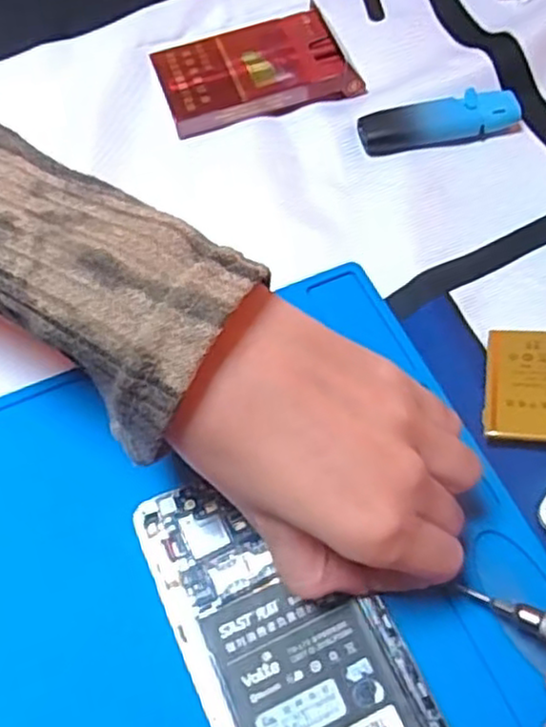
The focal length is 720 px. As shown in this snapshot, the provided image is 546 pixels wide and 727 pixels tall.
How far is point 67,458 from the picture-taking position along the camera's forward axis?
0.293 m

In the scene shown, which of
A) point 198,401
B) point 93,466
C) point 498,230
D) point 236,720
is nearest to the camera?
point 198,401

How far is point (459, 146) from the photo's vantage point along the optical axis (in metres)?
0.374

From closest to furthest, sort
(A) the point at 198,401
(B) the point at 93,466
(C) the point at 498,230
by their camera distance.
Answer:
(A) the point at 198,401 → (B) the point at 93,466 → (C) the point at 498,230

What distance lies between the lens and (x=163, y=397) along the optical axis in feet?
0.646

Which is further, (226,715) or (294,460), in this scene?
(226,715)

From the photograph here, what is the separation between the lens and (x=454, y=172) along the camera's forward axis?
0.368 m

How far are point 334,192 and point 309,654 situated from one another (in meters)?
0.216

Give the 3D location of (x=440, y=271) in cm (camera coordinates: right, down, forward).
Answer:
(7.8, -4.3, 33.6)

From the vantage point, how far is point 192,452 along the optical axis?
212 millimetres

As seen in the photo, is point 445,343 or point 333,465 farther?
point 445,343

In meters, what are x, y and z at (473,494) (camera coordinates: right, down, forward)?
(0.078, 0.051, 0.284)

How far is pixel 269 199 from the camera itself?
36.1 centimetres

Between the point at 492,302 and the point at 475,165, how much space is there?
0.086 m

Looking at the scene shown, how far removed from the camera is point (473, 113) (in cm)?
37.1

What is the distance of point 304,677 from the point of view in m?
0.252

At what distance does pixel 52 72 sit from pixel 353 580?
0.327 meters

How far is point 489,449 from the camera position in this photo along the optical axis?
0.297 metres

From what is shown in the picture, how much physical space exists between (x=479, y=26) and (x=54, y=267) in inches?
13.17

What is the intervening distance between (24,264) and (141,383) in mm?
48

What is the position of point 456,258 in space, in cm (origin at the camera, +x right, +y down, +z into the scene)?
(8.7, -5.0, 34.1)

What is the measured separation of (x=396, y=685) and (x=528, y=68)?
0.326m

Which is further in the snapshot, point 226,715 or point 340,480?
point 226,715
